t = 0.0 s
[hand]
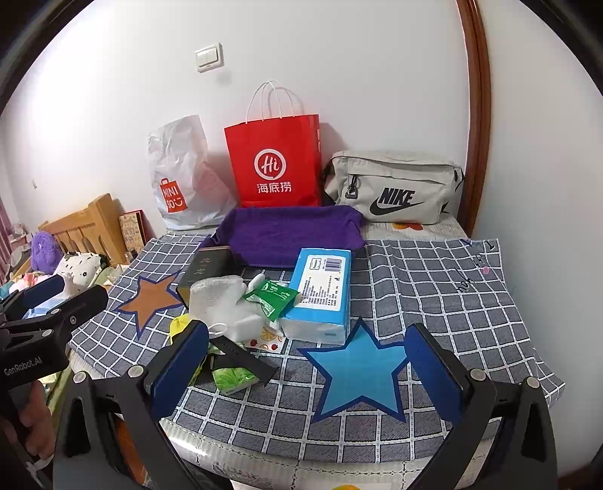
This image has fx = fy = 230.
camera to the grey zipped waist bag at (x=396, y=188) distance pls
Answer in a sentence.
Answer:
Relative to the camera, the grey zipped waist bag at (x=396, y=188) sits at a depth of 0.523 meters.
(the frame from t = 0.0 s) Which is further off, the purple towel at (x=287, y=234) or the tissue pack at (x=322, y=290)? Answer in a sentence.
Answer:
Between the purple towel at (x=287, y=234) and the tissue pack at (x=322, y=290), the greater distance from the camera belongs to the purple towel.
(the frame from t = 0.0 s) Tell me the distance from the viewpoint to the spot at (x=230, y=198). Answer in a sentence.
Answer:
The distance between the lens and the spot at (x=230, y=198) is 0.638 meters.
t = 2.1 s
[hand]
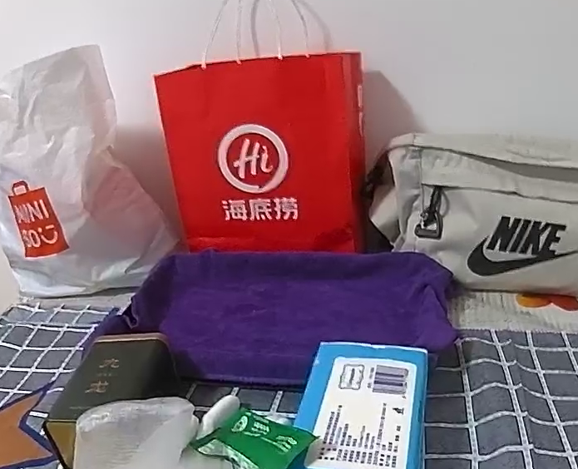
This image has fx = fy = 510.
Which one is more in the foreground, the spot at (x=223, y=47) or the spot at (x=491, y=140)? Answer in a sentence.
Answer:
Looking at the spot at (x=223, y=47) and the spot at (x=491, y=140), what sits nearer the lens is the spot at (x=491, y=140).
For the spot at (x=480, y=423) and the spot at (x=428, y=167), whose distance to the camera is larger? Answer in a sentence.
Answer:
Between the spot at (x=480, y=423) and the spot at (x=428, y=167), the more distant from the lens is the spot at (x=428, y=167).
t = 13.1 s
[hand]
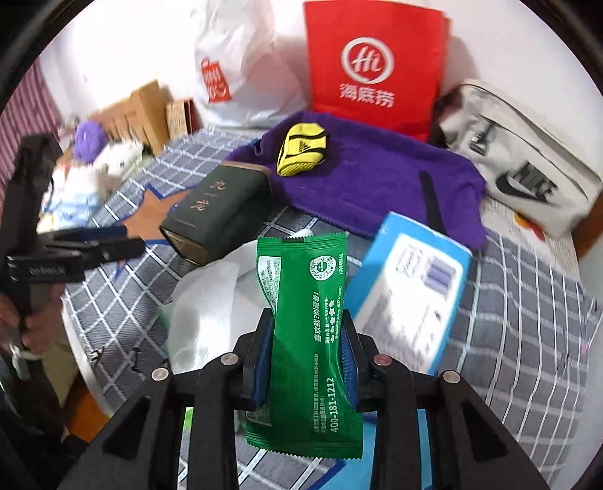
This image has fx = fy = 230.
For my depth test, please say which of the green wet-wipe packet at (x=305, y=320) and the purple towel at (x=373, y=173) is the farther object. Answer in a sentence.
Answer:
Of the green wet-wipe packet at (x=305, y=320) and the purple towel at (x=373, y=173), the more remote from the camera is the purple towel.
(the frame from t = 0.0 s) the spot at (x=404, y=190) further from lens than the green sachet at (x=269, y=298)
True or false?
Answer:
true
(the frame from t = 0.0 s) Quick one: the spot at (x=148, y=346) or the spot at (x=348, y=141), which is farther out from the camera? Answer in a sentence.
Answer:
Of the spot at (x=348, y=141) and the spot at (x=148, y=346), the more distant from the viewpoint is the spot at (x=348, y=141).
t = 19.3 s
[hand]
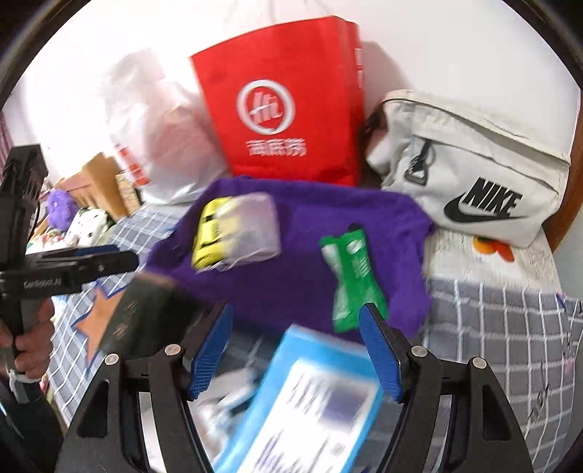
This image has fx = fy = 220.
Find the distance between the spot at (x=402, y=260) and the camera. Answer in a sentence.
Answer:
The distance from the camera to the spot at (x=402, y=260) is 0.229 meters.
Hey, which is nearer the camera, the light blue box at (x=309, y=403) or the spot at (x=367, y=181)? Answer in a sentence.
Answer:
Of the light blue box at (x=309, y=403) and the spot at (x=367, y=181), the camera is closer to the light blue box at (x=309, y=403).
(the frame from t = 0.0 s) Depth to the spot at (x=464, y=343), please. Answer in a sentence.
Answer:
Measured from the camera, the spot at (x=464, y=343) is 0.276 meters away.
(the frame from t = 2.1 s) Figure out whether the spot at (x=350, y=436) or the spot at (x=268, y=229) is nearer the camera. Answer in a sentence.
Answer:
Checking the spot at (x=268, y=229) against the spot at (x=350, y=436), the one with less depth is the spot at (x=350, y=436).
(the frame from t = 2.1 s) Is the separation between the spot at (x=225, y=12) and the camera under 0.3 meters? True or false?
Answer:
false
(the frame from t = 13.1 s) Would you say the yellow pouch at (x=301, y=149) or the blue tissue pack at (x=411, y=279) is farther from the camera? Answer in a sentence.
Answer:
Between the yellow pouch at (x=301, y=149) and the blue tissue pack at (x=411, y=279), the greater distance from the camera belongs to the yellow pouch.
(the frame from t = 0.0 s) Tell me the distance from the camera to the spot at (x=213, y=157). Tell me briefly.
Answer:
The spot at (x=213, y=157) sits 0.669 meters from the camera.
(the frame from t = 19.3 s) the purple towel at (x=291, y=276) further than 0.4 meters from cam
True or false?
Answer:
false
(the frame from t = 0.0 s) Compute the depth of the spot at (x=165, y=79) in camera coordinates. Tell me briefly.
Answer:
The spot at (x=165, y=79) is at a depth of 0.498 meters.
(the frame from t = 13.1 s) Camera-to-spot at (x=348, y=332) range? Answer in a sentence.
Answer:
From where the picture was taken, the spot at (x=348, y=332) is about 0.094 meters away.
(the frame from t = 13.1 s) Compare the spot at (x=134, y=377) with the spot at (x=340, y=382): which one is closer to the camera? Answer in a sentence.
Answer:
Depth-wise, of the spot at (x=134, y=377) and the spot at (x=340, y=382), the nearer is the spot at (x=340, y=382).
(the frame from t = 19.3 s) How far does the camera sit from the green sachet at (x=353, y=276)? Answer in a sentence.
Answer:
The distance between the lens and the green sachet at (x=353, y=276) is 0.240 meters.
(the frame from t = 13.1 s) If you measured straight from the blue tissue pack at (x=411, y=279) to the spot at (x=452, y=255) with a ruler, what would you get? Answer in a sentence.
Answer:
The blue tissue pack at (x=411, y=279) and the spot at (x=452, y=255) are 0.049 meters apart.
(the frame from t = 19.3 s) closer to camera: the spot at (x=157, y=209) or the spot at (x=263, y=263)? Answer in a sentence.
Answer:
Measured from the camera, the closer of the spot at (x=157, y=209) and the spot at (x=263, y=263) is the spot at (x=263, y=263).
